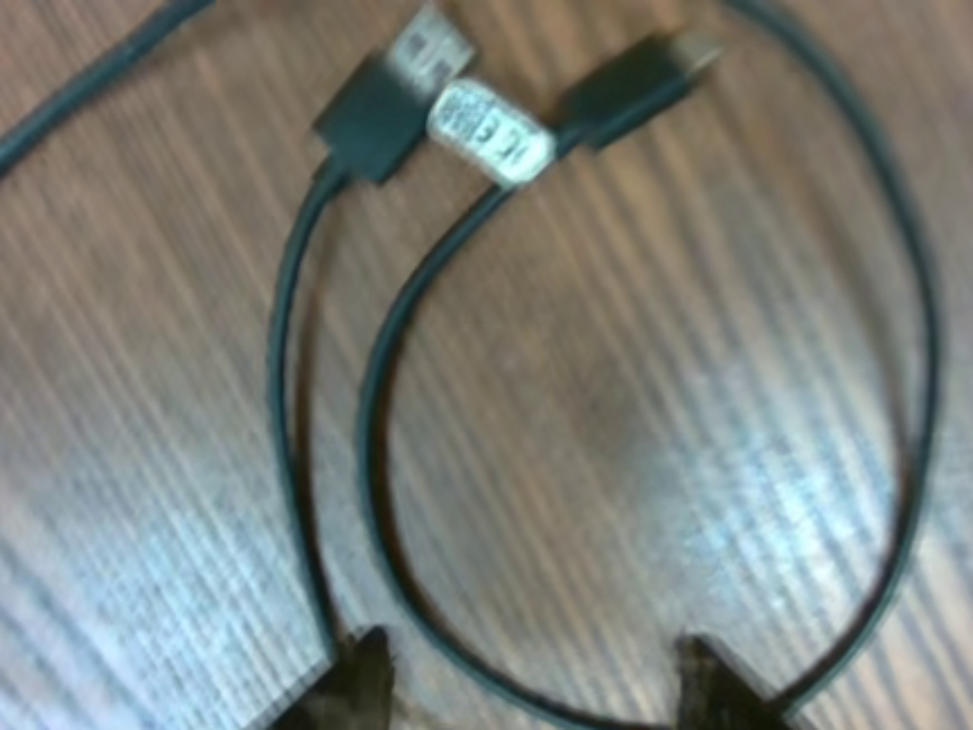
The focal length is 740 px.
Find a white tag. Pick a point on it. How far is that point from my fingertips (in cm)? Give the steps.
Where the fingertips would meet: at (535, 666), depth ~ 9.5 cm
White tag: at (483, 125), depth ~ 12.9 cm
Forward = object depth - fingertip depth = 12.9 - 9.5 = 3.4 cm
Right of the fingertips ~ -1.0 cm
Down from the fingertips ~ -8.4 cm
Total distance = sqrt(forward**2 + right**2 + down**2) = sqrt(3.4**2 + (-1.0)**2 + (-8.4)**2) = 9.1 cm
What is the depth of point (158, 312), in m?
0.142
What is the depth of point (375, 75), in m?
0.131
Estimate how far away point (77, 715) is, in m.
0.155
